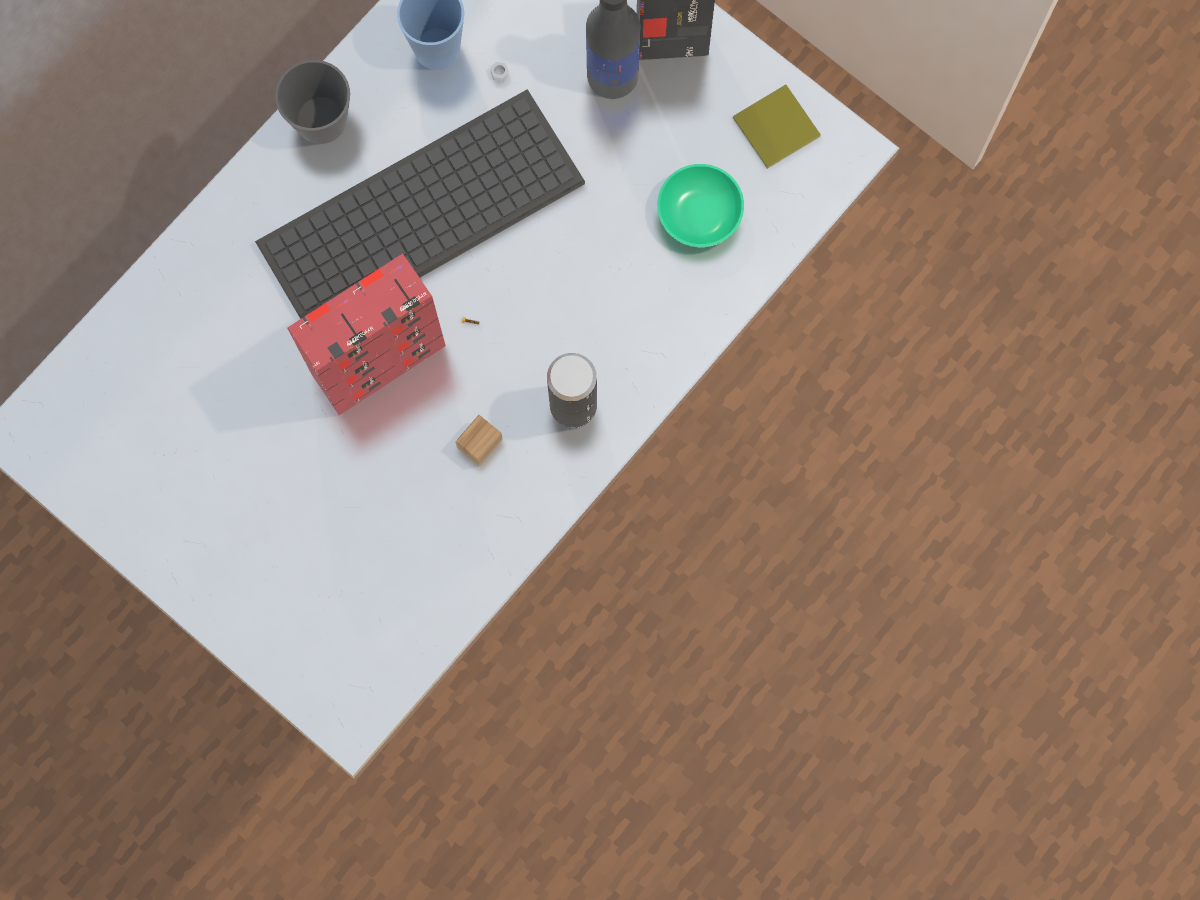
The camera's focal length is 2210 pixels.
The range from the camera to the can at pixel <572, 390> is 2.34 meters.
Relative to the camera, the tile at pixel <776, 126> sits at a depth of 2.54 meters.
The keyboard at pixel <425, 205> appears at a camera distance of 2.51 meters.
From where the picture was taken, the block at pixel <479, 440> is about 2.43 meters away.
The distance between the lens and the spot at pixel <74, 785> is 3.10 meters.
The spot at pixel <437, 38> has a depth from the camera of 2.57 meters.
